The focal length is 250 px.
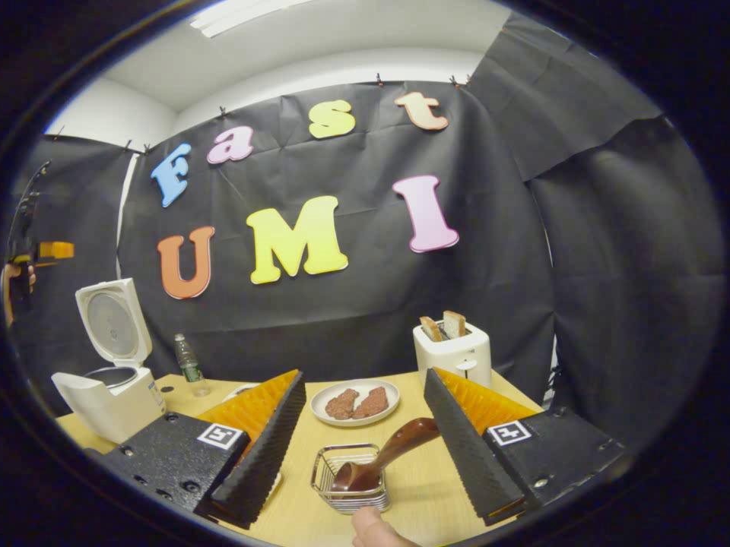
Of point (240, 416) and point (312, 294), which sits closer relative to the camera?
point (240, 416)

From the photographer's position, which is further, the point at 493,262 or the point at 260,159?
the point at 260,159

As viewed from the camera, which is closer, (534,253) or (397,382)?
(397,382)

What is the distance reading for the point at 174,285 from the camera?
29.45 inches

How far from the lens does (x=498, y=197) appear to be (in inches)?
29.25

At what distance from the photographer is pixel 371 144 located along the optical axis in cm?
81.7

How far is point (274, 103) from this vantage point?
0.826m

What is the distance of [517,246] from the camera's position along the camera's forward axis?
72.5 cm

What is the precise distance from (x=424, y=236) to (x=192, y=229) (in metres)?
0.887

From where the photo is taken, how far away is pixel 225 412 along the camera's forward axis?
84 millimetres

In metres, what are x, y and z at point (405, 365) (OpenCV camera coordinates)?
(0.136, 0.342, 0.742)

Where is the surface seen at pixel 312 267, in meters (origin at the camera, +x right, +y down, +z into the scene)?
(-0.175, -0.025, 0.792)

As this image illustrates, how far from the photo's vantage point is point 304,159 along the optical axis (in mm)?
826

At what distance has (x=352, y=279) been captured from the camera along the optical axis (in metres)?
0.774

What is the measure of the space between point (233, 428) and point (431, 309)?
28.85 inches

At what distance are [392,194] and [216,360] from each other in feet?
3.149

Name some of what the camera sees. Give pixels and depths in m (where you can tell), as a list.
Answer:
- chopstick holder [347, 501]
- wooden spoon [386, 457]: 0.153 m

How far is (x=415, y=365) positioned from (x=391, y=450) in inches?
24.88
